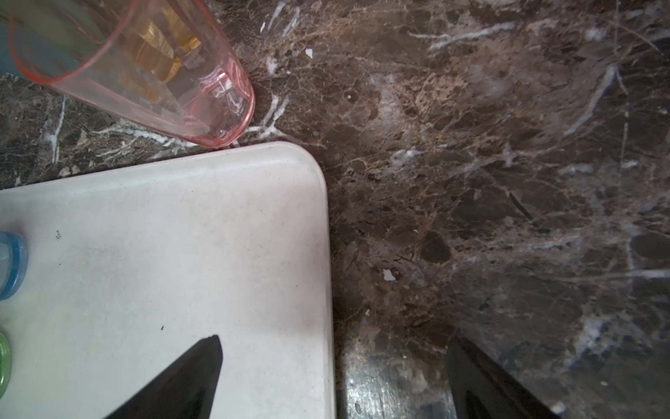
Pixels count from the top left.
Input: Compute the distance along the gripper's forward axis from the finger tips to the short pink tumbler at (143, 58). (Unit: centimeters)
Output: 5.4
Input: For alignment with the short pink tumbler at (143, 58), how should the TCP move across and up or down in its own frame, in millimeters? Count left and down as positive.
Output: (82, -99)
